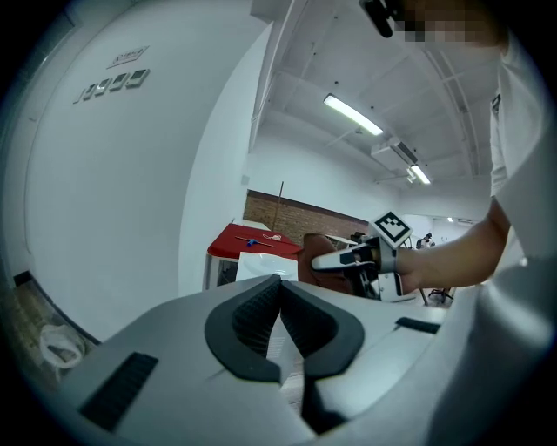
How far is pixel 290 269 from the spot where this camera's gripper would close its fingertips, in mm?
336

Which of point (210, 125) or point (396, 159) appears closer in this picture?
point (210, 125)

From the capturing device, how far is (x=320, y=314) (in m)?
0.064

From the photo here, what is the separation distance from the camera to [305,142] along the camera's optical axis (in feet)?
9.324

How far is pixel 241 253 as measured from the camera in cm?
52.5

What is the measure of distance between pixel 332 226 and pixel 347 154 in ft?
6.627

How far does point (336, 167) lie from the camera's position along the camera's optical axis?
3.082 metres

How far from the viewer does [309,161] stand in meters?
2.909

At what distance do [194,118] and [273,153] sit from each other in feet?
8.744

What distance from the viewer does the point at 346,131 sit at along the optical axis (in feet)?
7.839

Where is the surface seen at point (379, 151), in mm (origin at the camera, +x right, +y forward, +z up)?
(2061, 2153, 1388)

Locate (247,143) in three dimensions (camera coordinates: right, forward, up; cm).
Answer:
(-46.5, 175.4, 110.3)

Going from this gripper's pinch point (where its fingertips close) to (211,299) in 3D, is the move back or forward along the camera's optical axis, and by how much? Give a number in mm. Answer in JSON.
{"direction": "back", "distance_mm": 45}

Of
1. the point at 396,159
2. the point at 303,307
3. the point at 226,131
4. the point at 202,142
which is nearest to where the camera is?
the point at 303,307

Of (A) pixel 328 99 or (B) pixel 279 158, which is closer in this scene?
(A) pixel 328 99

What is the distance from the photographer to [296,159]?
2835 mm

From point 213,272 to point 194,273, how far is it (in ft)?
0.935

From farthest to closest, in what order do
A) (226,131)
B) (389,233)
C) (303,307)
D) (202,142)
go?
1. (226,131)
2. (202,142)
3. (389,233)
4. (303,307)

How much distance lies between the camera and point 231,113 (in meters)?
0.504

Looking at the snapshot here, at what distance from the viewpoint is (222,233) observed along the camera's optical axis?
114.5cm

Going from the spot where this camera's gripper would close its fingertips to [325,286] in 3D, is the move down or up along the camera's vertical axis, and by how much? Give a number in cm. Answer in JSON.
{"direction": "down", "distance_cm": 7.0}

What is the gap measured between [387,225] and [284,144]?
3.054m

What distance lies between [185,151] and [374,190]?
4.525m

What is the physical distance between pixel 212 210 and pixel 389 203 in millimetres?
5099

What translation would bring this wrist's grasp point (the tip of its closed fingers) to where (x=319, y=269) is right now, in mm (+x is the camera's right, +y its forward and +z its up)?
(63, 106, -37)

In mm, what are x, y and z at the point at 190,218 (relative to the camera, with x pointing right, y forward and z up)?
(-284, 373, 0)

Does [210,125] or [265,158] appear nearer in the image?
[210,125]
